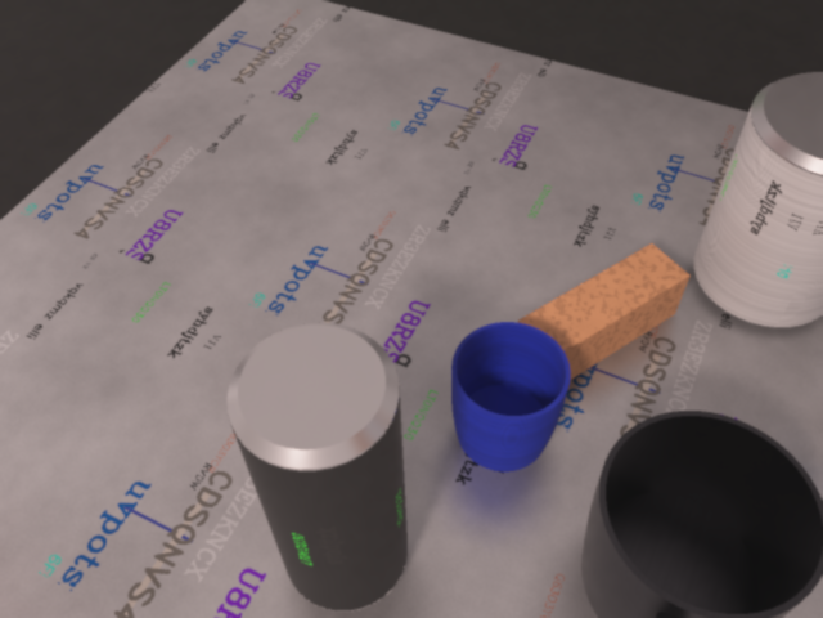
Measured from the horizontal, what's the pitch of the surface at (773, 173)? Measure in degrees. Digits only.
90
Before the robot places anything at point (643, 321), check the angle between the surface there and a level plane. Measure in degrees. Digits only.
90
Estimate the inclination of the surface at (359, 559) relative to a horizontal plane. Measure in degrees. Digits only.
90
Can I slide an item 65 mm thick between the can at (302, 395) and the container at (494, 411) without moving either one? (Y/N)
N.
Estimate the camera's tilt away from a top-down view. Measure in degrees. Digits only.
38
